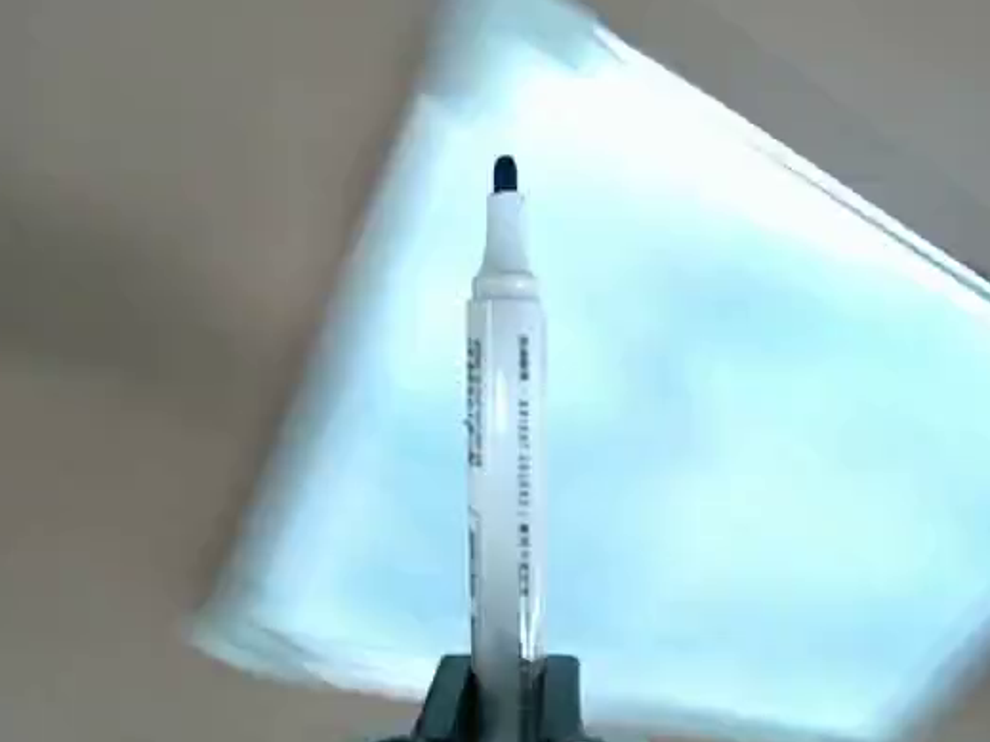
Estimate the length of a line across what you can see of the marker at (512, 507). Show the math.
True size ≈ 1.4 cm
Edges: (468, 507), (542, 507)
Size in pixels = 542 − 468 = 74 px
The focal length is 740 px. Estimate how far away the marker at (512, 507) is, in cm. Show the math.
Depth = focal length × true size / size in pixels = 740 × 1.4 / 74 = 14.0 cm
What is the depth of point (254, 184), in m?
0.253
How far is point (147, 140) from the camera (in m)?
0.238
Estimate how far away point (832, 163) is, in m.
0.301
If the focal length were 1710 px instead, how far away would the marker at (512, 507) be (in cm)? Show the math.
Depth = focal length × true size / size in pixels = 1710 × 1.4 / 74 = 32.4 cm
